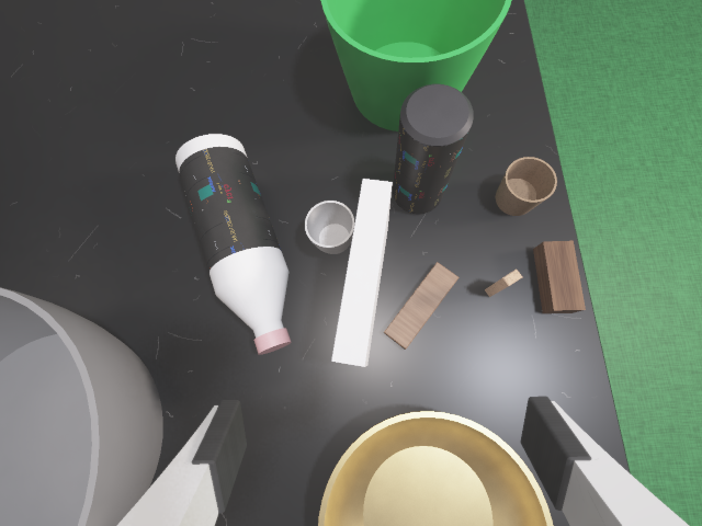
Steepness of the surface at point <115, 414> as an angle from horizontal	85°
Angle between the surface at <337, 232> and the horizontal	0°
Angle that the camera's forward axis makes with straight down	16°
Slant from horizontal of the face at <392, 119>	80°
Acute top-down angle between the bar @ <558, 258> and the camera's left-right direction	89°
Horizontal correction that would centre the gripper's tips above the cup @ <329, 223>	5.9 inches
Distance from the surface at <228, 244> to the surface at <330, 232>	4.3 inches
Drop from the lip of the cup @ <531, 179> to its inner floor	1.3 inches
